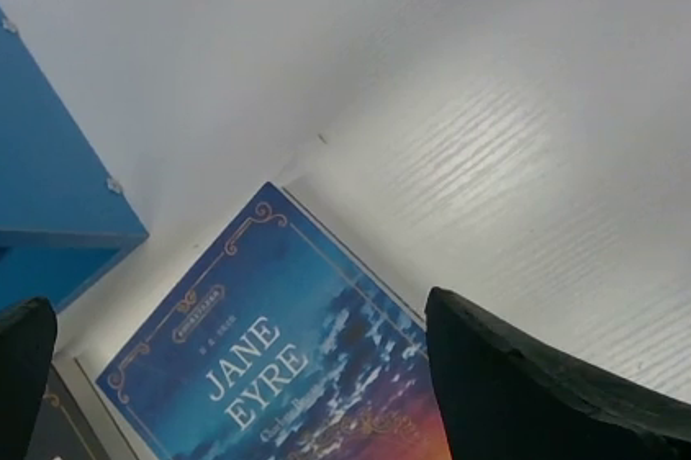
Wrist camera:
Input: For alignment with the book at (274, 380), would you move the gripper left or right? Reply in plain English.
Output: Horizontally, the book at (274, 380) is offset from the gripper to the right.
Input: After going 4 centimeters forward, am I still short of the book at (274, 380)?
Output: Yes.
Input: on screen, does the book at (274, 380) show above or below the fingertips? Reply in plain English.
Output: In the picture, the book at (274, 380) is below the fingertips.
